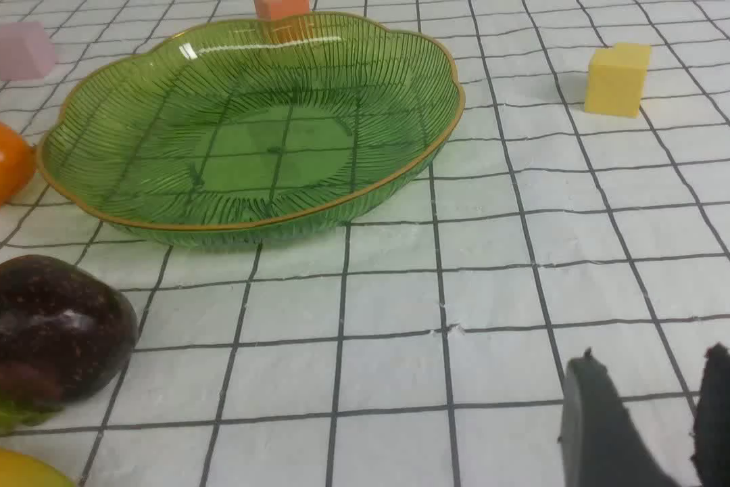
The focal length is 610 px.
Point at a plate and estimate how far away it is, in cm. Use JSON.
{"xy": [251, 128], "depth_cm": 42.1}
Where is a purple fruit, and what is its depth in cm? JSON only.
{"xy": [46, 331], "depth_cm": 23.2}
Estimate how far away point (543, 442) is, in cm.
23.4
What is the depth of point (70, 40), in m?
0.56
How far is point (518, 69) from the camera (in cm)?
46.3
